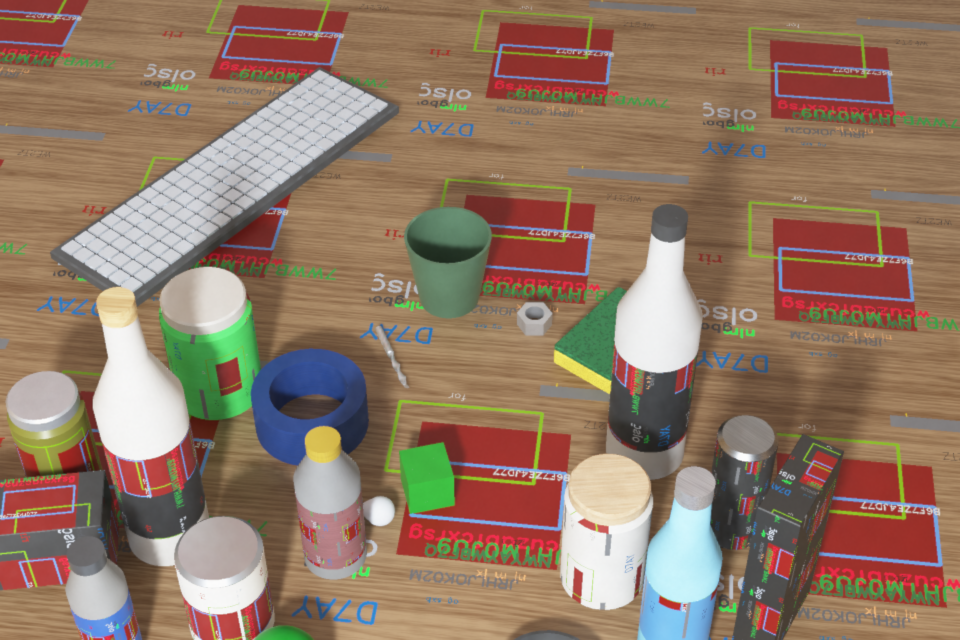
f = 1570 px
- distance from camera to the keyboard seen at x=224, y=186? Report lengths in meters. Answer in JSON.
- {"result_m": 1.79}
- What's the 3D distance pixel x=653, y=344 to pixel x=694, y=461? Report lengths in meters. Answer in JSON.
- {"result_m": 0.19}
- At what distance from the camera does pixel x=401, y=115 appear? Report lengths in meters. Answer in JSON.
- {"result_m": 1.90}
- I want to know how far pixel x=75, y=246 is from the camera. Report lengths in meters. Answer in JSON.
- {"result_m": 1.71}
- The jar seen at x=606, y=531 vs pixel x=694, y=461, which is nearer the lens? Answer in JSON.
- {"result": "jar seen at x=606, y=531"}
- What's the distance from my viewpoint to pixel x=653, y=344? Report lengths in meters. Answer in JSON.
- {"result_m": 1.37}
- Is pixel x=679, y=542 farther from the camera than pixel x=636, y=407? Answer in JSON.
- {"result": false}
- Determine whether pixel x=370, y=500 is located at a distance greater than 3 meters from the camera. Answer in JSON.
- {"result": false}
